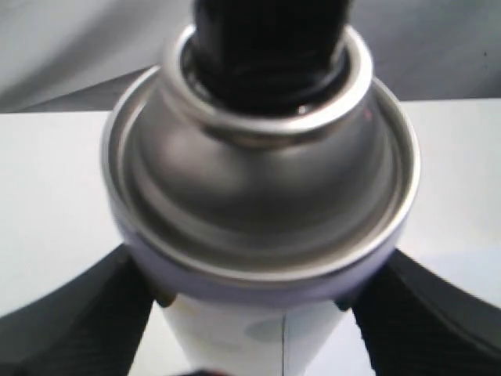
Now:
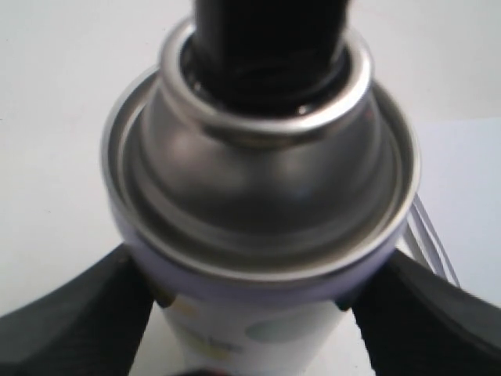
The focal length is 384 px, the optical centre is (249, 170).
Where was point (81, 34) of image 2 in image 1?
[85, 189]
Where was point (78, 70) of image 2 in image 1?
[82, 222]
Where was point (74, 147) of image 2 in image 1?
hidden
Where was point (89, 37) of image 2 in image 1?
[91, 192]
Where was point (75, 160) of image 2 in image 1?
hidden
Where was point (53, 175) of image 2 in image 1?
hidden
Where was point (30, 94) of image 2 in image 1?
[49, 245]
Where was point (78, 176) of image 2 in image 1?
hidden
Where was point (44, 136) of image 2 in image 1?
[56, 281]
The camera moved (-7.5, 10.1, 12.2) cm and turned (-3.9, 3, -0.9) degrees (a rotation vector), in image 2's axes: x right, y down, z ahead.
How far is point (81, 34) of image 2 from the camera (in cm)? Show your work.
Same point in image 1: (85, 189)
Lens distortion: small
With the camera's turn undone = (85, 189) rotated by (3.9, -3, 0.9) degrees = (61, 160)
Parallax in y = 160 - 34 = 126 px
Pixels from centre = 160 - 170 = -10 px
Depth = (focal length * move down - pixels from centre * move ahead) / parallax = (384 * 10.1 - (-10) * 12.2) / 126 = (3878.4 - (-122)) / 126 = 4000.4 / 126 = 31.7 cm
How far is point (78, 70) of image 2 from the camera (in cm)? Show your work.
Same point in image 1: (82, 222)
Lens distortion: small
With the camera's turn undone = (82, 222) rotated by (3.9, -3, 0.9) degrees = (58, 194)
Parallax in y = 194 - 70 = 124 px
Pixels from centre = 194 - 170 = 24 px
Depth = (focal length * move down - pixels from centre * move ahead) / parallax = (384 * 10.1 - 24 * 12.2) / 124 = (3878.4 - 292.8) / 124 = 3585.6 / 124 = 28.9 cm
